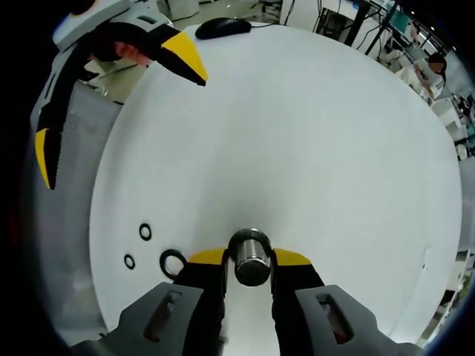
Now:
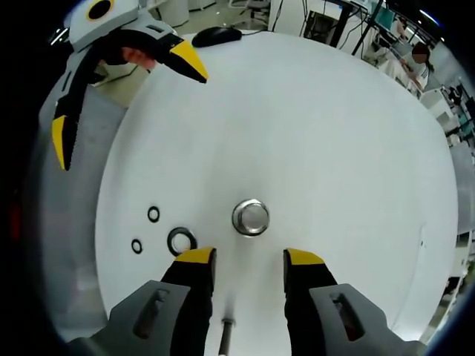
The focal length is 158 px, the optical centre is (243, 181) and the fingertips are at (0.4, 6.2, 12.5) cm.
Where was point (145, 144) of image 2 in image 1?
[137, 150]
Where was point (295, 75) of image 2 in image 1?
[307, 74]
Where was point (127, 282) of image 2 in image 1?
[121, 294]
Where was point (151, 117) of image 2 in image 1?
[145, 119]
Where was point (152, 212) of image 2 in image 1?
[143, 229]
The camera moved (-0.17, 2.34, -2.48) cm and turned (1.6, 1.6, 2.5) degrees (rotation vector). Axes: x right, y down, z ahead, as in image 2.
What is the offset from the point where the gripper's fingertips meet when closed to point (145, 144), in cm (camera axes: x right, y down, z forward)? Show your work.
Match in image 1: (137, 150)
Lens distortion: too large to triangulate
Estimated depth: about 18.0 cm
Right of the camera: about -13.3 cm
Down from the camera: about -5.0 cm
Offset = (right, down, depth) - fingertips = (-13.3, -5.0, 18.0) - (0.4, 6.2, 12.5) = (-13.7, -11.2, 5.5) cm
Between the fingers? no
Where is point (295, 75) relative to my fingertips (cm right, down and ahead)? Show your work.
Match in image 1: (307, 74)
Lens distortion: too large to triangulate
Estimated depth: about 20.7 cm
Right of the camera: about 8.7 cm
Down from the camera: about -17.6 cm
Offset = (right, down, depth) - fingertips = (8.7, -17.6, 20.7) - (0.4, 6.2, 12.5) = (8.3, -23.8, 8.2) cm
Between the fingers? no
